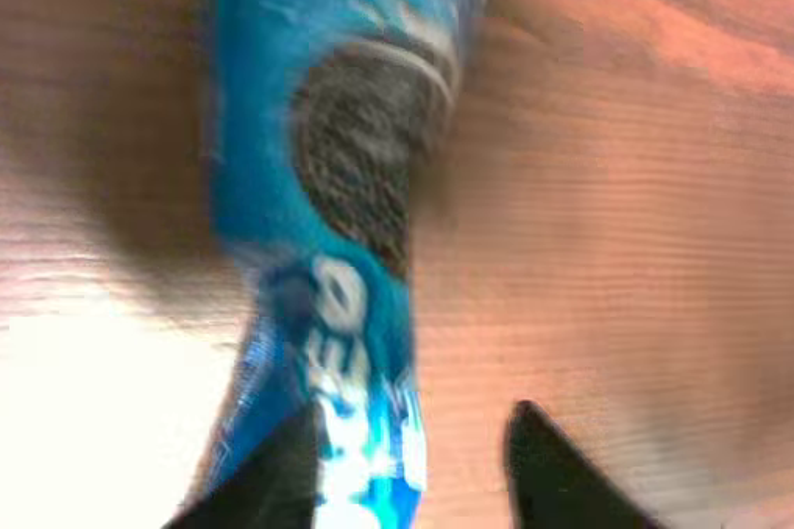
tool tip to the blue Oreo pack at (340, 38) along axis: 0.2in
